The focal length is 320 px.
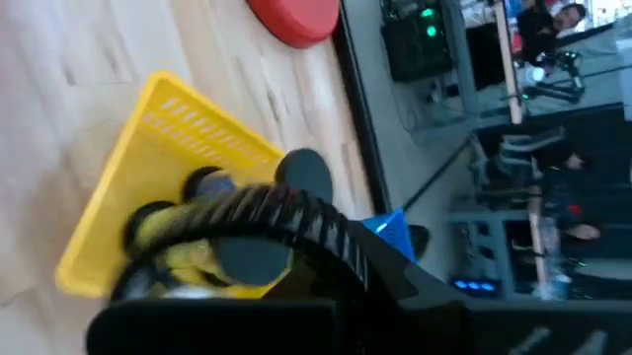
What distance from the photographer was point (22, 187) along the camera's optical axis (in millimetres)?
163

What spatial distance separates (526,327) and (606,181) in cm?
362.6

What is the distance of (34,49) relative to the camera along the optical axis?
17.3 centimetres

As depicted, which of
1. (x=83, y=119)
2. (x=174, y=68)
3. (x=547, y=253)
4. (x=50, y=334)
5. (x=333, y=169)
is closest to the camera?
(x=50, y=334)

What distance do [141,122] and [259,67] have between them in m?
0.14

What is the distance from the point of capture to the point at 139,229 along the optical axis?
195mm

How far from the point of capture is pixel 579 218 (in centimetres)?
291.6

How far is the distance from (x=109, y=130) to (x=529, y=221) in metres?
3.34

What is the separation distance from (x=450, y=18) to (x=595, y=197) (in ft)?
6.68

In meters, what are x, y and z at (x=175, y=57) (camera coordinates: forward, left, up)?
(0.238, 0.106, 0.091)

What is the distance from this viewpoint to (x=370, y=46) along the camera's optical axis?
2453 mm

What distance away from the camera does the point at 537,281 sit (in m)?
2.96

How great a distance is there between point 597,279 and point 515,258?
0.78m

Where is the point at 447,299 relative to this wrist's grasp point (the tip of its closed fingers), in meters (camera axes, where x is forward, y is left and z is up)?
(-0.053, -0.012, -0.002)

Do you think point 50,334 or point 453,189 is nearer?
point 50,334

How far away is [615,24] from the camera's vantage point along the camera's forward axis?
2285 mm

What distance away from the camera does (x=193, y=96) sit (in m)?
0.18

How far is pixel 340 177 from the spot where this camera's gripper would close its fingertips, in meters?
0.29

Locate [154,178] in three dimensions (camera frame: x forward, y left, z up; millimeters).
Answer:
(215, 109, 1)

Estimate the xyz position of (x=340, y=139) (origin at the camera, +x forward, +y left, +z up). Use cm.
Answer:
(40.7, -2.9, 5.1)

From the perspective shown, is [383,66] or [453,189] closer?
[383,66]

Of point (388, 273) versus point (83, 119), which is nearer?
point (388, 273)

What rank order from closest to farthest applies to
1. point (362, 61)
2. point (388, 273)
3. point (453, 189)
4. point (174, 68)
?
point (388, 273), point (174, 68), point (362, 61), point (453, 189)

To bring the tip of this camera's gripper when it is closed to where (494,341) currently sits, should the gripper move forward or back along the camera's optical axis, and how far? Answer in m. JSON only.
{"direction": "back", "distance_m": 0.073}

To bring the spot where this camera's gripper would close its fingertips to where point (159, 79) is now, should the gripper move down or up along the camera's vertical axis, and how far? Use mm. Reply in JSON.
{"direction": "up", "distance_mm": 71}

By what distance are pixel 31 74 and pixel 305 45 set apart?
249 millimetres

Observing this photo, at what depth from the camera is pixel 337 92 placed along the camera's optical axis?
412mm
